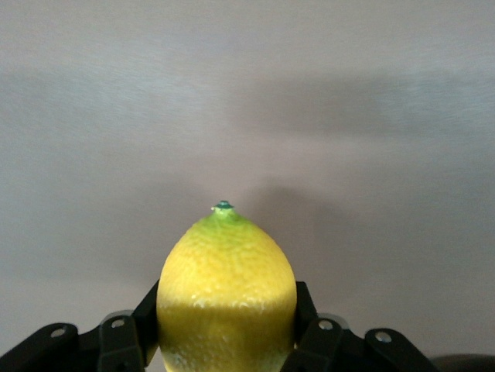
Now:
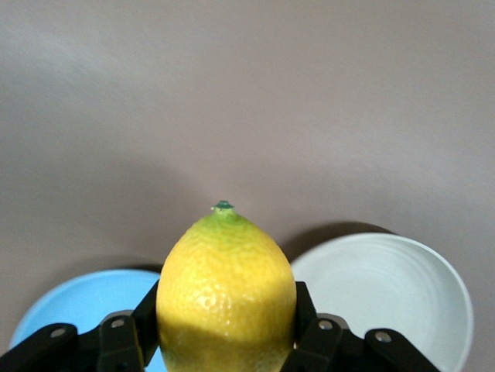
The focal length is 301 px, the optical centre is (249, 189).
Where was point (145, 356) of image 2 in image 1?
on the gripper
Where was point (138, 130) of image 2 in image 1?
[466, 218]
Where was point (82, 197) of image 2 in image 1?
[400, 306]
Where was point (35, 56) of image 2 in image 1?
[331, 168]
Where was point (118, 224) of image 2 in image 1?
[446, 325]
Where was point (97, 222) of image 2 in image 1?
[419, 328]
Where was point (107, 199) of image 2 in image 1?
[430, 302]
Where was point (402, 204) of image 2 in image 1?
out of view
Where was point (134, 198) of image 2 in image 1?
[465, 294]
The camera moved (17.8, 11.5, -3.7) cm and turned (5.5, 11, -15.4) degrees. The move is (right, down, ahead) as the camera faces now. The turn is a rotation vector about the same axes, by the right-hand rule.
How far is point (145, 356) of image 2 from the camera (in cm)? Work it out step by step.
Same point in image 1: it moves with the camera, so can't triangulate
Depth by eye: about 12.0 cm
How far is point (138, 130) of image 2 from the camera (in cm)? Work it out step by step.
Same point in image 1: (466, 218)
Lens distortion: small
Without the rotation = (466, 218) rotated by (-5.5, -11, 15.4) degrees = (375, 288)
Parallax in x = 375 - 138 = 237 px
Pixels from centre = 375 - 249 = 126 px
Depth = (focal length * move right - pixels from centre * move ahead) / parallax = (301 * 17.8 - 126 * (-3.7)) / 237 = (5357.8 - (-466.2)) / 237 = 5824 / 237 = 24.6 cm
